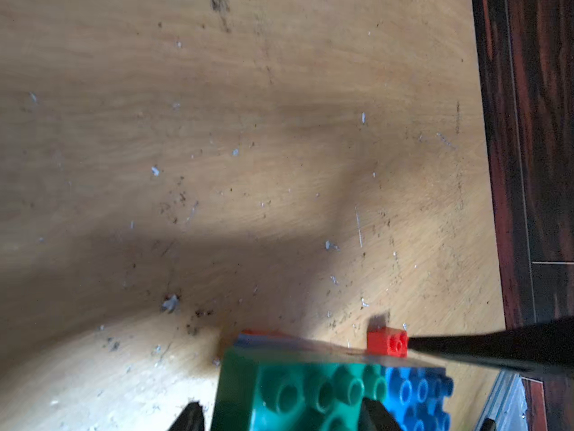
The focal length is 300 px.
How far is the fingertip position from the green brick? Answer in a sentence.
Answer:
The separation between the fingertips and the green brick measures 0.8 centimeters.
